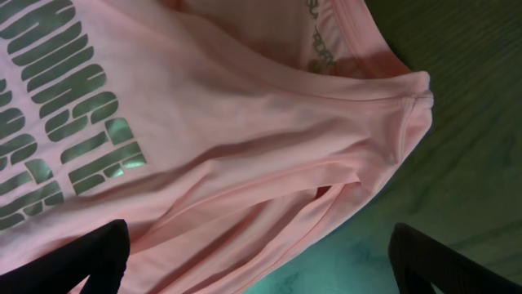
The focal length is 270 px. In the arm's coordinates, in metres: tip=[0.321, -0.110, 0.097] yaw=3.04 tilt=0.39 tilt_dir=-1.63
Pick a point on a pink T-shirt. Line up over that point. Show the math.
Pink T-shirt: at (171, 133)
Where the gripper would land: (262, 187)
Offset right in the picture ≈ -0.068 m
Offset up in the picture ≈ 0.040 m
Picture right, in the arm's axes = (cos(yaw), sin(yaw)) = (cos(3.04), sin(3.04)) = (-0.995, 0.101)
Picture up, in the arm's axes = (-sin(yaw), cos(yaw)) = (-0.101, -0.995)
Move = offset right × picture right + offset up × picture up = -0.068 × (-0.995, 0.101) + 0.040 × (-0.101, -0.995) = (0.064, -0.047) m
Target = tip + move = (0.321, -0.110) + (0.064, -0.047) = (0.385, -0.157) m
Length of the move = √(0.064² + (-0.047)²) = 0.079 m
Lined up to begin with (within 0.02 m)? 0.079 ≥ 0.02, so no
